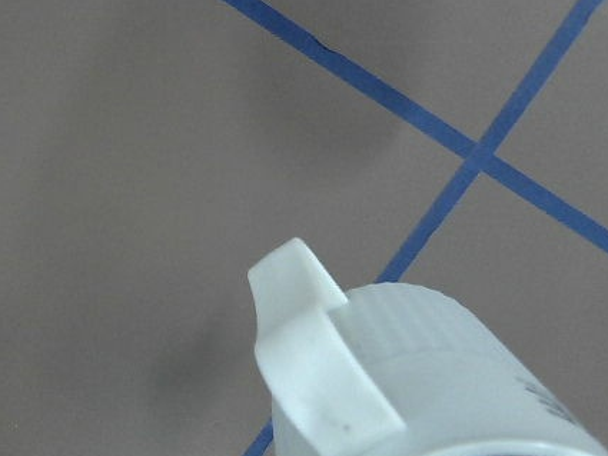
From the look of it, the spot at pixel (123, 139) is 333 mm from the camera.
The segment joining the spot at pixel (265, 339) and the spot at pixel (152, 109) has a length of 204 mm.
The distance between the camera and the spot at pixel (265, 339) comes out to 157 mm.
